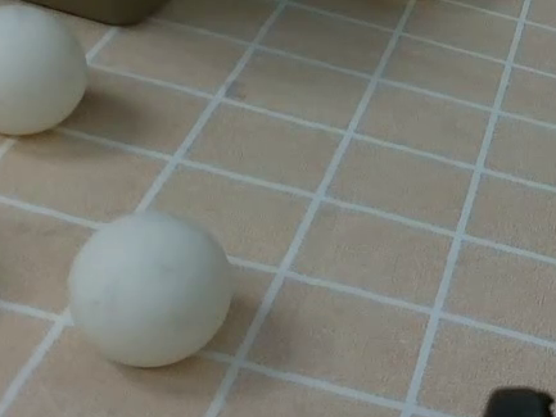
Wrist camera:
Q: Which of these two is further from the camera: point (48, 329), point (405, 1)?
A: Looks like point (405, 1).
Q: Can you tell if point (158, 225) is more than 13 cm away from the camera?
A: Yes.
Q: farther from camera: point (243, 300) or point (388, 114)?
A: I'd go with point (388, 114).
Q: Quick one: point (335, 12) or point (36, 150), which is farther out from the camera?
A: I'd go with point (335, 12).
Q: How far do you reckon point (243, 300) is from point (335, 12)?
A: About 17.7 cm apart.
